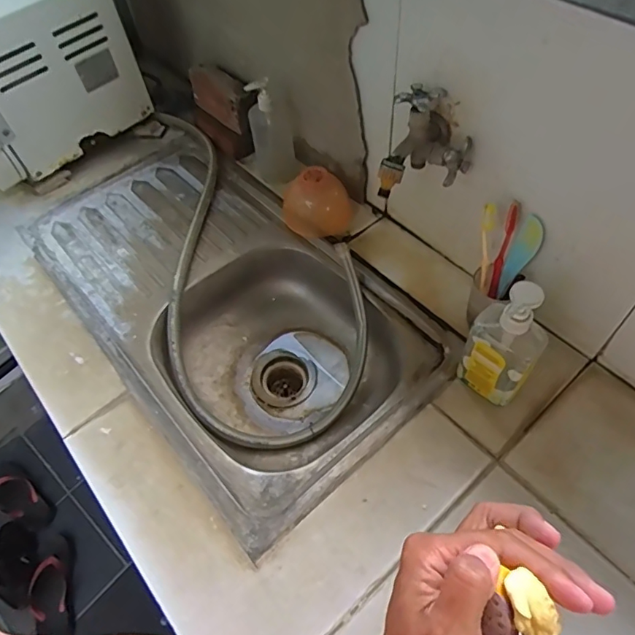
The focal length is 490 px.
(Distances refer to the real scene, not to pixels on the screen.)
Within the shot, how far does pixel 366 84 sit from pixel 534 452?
55.4cm

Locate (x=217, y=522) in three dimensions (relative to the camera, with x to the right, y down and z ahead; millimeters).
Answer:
(-119, 245, 590)

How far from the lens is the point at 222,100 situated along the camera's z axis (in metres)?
0.923

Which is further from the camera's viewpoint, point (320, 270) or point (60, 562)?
point (60, 562)

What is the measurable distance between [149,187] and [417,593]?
887 millimetres

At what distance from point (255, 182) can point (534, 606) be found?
0.852 m

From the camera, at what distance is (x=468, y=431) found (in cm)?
63.3

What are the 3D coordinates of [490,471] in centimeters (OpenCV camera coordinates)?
(21.0, 18.7, 60.2)

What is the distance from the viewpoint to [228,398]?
812mm

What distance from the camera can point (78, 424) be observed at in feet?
2.198

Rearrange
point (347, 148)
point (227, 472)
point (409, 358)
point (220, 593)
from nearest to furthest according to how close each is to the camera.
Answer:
1. point (220, 593)
2. point (227, 472)
3. point (409, 358)
4. point (347, 148)

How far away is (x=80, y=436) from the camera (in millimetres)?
663

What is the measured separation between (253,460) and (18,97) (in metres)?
0.698

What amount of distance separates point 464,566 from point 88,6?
3.161 ft

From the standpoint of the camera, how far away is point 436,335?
0.730 m

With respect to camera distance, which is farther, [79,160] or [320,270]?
[79,160]

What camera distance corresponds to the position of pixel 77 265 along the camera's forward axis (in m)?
0.840

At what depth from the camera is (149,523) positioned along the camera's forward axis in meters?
0.594

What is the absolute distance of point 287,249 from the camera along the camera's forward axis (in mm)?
859

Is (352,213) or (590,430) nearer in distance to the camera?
(590,430)

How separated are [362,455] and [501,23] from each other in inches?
20.01

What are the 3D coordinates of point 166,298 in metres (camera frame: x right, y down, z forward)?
(-0.240, -0.030, 0.787)

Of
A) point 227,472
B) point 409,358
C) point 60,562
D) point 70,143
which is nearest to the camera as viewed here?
point 227,472
